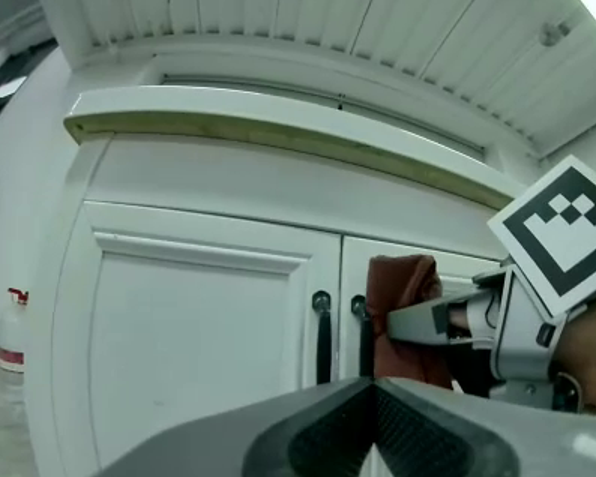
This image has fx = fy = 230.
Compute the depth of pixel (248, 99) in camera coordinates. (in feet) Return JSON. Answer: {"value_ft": 0.8}
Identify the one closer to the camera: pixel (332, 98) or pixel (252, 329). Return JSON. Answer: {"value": "pixel (252, 329)"}
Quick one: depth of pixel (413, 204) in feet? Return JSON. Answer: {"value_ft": 0.8}
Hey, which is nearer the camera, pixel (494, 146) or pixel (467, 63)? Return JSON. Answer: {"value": "pixel (467, 63)"}
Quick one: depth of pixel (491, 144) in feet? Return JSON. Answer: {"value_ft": 6.1}
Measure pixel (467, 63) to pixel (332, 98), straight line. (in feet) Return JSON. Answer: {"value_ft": 4.4}
